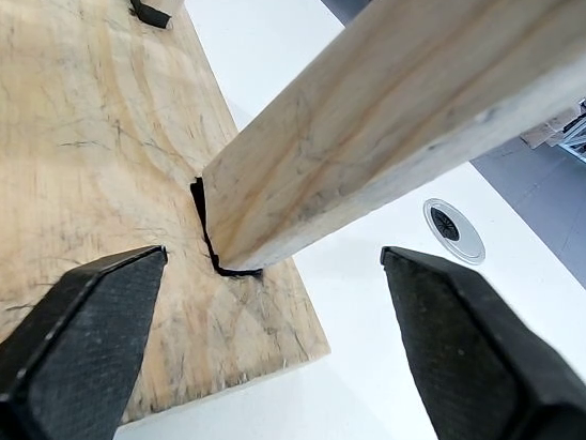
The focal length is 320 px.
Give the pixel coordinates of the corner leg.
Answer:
(397, 99)

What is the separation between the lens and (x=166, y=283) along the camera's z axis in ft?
0.333

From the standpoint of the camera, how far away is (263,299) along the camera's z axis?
0.377 feet

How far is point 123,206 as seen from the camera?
0.108m

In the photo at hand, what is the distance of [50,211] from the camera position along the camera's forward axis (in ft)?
0.313

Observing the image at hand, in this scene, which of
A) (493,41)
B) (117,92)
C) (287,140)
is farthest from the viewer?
(117,92)

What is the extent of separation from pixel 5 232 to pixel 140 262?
0.042m

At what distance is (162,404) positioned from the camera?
87 mm

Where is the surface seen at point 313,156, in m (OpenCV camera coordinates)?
(0.005, -0.016, 0.086)

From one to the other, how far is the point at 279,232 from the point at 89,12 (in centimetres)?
15.2

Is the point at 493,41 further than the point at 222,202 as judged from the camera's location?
No

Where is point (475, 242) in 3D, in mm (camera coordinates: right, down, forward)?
(156, 20, 287)

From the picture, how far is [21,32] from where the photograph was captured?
5.11 inches

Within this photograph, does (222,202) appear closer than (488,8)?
No

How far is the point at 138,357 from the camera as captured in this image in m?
0.079

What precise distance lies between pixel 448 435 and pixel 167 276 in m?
0.085

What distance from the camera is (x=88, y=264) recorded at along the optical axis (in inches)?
2.79
